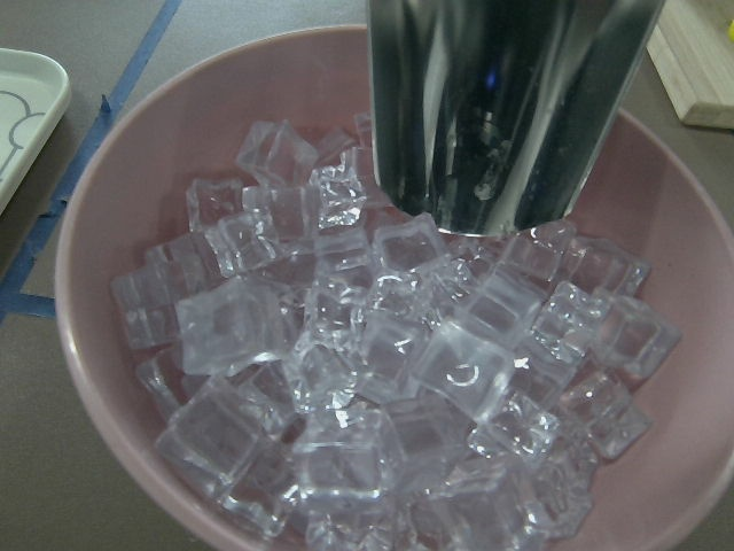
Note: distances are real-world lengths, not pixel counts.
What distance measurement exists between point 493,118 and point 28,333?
0.207 metres

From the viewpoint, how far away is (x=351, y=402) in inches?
6.34

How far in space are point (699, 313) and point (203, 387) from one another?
0.159m

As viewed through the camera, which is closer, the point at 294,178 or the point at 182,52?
the point at 294,178

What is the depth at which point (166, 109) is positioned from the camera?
18.0 centimetres

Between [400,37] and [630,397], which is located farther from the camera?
[630,397]

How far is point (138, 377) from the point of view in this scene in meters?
0.154

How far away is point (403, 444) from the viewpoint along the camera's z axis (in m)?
0.156

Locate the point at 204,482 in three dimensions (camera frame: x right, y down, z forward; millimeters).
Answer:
(-42, 53, 137)

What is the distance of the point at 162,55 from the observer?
1.105 ft

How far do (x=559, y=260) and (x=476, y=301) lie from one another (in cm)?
4.4

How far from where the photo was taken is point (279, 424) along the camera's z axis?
0.515 feet

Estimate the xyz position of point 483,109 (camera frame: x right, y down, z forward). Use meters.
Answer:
(0.031, -0.046, 0.144)

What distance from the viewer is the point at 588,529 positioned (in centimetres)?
14.6

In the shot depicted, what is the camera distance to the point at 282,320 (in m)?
0.169

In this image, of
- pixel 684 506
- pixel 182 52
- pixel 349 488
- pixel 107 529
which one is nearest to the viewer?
pixel 684 506

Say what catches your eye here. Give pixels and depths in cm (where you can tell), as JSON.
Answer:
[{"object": "scoop", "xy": [506, 102], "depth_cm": 14.1}, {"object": "clear ice cubes", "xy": [368, 378]}]

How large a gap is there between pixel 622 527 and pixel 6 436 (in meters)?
0.214
